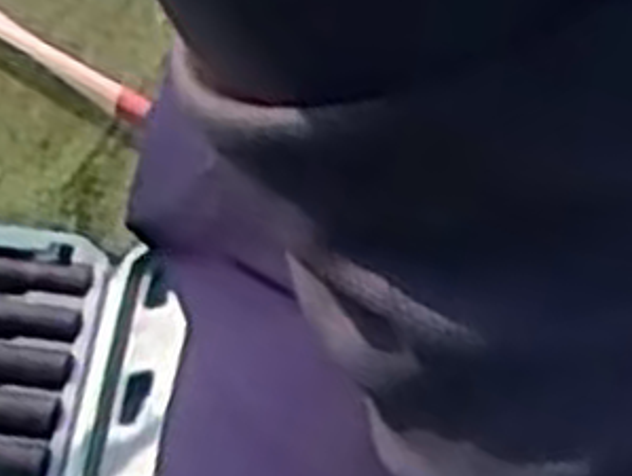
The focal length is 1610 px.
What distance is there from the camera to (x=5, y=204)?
0.780m

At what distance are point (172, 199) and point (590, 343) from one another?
0.191 meters

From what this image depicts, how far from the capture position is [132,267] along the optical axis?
73.4cm

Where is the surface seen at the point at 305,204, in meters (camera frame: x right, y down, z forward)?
(-0.002, -0.006, 0.295)

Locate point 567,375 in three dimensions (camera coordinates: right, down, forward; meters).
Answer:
(0.045, 0.024, 0.289)

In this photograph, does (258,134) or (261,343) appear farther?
(261,343)

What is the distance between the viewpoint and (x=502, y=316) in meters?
0.286

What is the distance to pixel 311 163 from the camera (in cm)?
28.8

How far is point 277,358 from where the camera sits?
0.408 meters

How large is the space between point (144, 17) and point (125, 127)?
0.092 meters

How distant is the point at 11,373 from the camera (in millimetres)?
706

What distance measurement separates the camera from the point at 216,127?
12.12 inches

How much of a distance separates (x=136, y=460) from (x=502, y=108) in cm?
43.0

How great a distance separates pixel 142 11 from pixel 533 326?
63.1 centimetres

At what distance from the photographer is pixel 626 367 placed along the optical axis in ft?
0.952

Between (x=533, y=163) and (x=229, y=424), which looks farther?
(x=229, y=424)

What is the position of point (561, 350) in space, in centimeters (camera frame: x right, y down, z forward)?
(4.3, 2.0, 28.7)

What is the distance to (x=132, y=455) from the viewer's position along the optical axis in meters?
0.676

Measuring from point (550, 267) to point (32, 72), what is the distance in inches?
23.41
